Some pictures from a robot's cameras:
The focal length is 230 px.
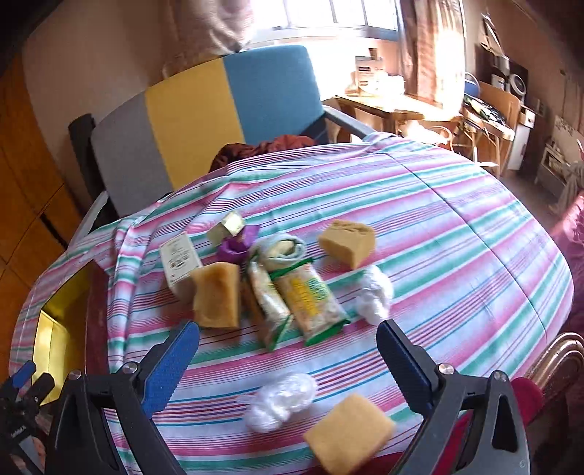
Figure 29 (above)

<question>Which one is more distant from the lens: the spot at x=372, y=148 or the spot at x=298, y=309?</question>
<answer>The spot at x=372, y=148.</answer>
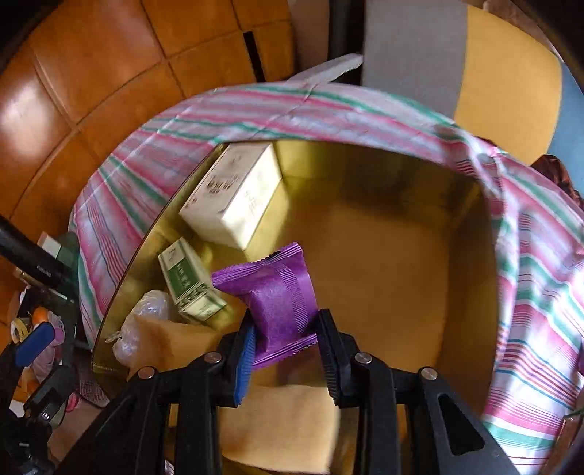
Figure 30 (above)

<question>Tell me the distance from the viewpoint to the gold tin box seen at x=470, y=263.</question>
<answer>14.1 cm.</answer>
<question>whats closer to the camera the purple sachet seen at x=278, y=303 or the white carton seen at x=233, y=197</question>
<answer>The purple sachet.</answer>
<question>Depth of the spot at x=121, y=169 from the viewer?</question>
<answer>38.8 cm.</answer>
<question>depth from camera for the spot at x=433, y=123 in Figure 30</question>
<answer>25.3 cm.</answer>
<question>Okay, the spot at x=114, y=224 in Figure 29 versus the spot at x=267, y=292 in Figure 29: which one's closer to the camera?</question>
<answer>The spot at x=267, y=292 in Figure 29.</answer>
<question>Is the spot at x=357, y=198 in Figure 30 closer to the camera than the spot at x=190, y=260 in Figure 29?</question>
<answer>Yes.</answer>
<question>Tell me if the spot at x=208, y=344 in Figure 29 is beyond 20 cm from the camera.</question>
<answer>Yes.</answer>
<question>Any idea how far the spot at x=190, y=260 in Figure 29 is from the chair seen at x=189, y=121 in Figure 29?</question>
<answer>79.9 cm.</answer>
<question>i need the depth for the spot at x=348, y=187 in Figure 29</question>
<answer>42.0 cm.</answer>
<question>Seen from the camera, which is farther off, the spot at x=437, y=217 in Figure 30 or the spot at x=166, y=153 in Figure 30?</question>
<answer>The spot at x=166, y=153 in Figure 30.</answer>
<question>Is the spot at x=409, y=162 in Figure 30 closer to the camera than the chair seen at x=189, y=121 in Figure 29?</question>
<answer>Yes.</answer>
